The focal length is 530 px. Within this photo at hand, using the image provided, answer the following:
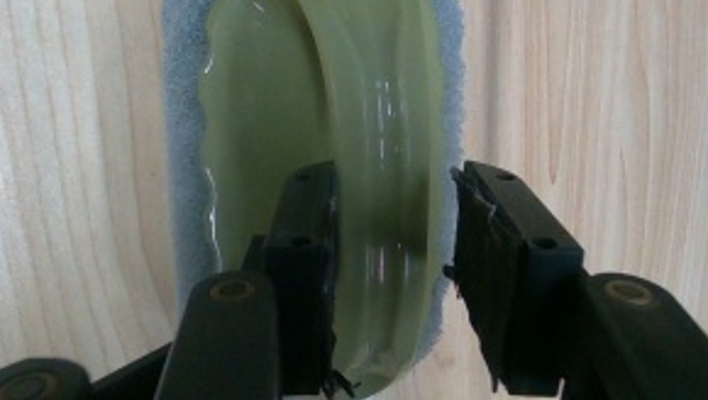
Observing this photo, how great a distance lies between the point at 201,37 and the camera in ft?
0.363

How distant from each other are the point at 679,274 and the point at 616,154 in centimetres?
10.1

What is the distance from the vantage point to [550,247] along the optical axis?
78mm

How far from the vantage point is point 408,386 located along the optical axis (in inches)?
8.75

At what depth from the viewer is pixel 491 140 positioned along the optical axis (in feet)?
0.709

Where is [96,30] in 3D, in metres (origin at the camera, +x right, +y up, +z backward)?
(-0.070, 0.046, -0.141)

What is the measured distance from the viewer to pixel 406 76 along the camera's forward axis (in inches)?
3.66

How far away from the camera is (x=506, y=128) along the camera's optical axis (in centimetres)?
21.8

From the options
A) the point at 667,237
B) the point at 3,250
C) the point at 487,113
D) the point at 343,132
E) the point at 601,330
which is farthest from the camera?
the point at 667,237

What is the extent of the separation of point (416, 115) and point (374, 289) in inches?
1.31

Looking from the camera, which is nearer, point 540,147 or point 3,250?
point 3,250

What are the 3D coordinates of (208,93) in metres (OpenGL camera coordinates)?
(-0.030, 0.022, -0.109)

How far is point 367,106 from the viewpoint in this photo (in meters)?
0.093

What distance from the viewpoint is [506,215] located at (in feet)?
0.277

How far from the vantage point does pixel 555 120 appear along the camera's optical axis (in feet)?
0.759

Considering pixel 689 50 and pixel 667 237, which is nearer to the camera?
pixel 689 50

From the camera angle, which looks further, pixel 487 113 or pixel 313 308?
pixel 487 113

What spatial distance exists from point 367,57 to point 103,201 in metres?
0.098

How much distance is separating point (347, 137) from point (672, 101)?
0.795ft

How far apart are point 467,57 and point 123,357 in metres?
0.159

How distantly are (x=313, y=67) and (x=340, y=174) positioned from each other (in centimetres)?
2.0

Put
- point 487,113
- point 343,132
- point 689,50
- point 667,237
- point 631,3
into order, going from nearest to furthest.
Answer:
point 343,132 < point 487,113 < point 631,3 < point 689,50 < point 667,237

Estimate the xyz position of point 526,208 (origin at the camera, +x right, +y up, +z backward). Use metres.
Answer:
(0.028, -0.001, -0.087)
